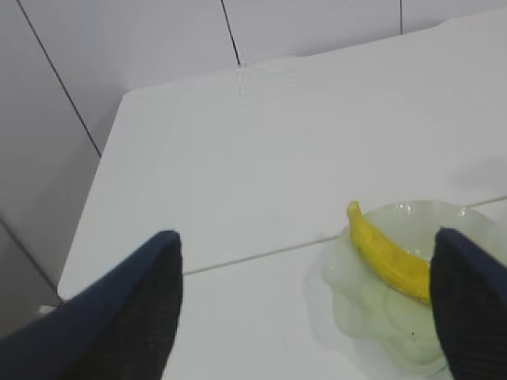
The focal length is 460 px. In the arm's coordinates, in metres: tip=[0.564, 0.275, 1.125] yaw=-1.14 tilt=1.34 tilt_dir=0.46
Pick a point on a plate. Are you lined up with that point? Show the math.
Plate: pixel (372, 310)
Going straight down, the gripper lands: below the image
Error right in the image ≈ 0.034 m
Error up in the image ≈ 0.234 m
Image right, in the arm's axes = (cos(yaw), sin(yaw)) = (cos(-1.14), sin(-1.14)) = (0.418, -0.909)
Image up, in the arm's axes = (-sin(yaw), cos(yaw)) = (0.909, 0.418)
Move = error right × image right + error up × image up = 0.034 × (0.418, -0.909) + 0.234 × (0.909, 0.418) = (0.227, 0.067) m
New position = tip + move = (0.564, 0.275) + (0.227, 0.067) = (0.791, 0.342) m
Length of the move = √(0.227² + 0.067²) = 0.237 m
Lined up (within 0.02 m)? 0.237 ≥ 0.02, so no
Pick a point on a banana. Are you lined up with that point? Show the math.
Banana: pixel (404, 272)
Going straight down, the gripper lands: below the image
Error right in the image ≈ 0.075 m
Error up in the image ≈ 0.261 m
Image right, in the arm's axes = (cos(yaw), sin(yaw)) = (cos(-1.14), sin(-1.14)) = (0.418, -0.909)
Image up, in the arm's axes = (-sin(yaw), cos(yaw)) = (0.909, 0.418)
Move = error right × image right + error up × image up = 0.075 × (0.418, -0.909) + 0.261 × (0.909, 0.418) = (0.269, 0.041) m
New position = tip + move = (0.564, 0.275) + (0.269, 0.041) = (0.833, 0.316) m
Length of the move = √(0.269² + 0.041²) = 0.272 m
Lined up (within 0.02 m)? 0.272 ≥ 0.02, so no
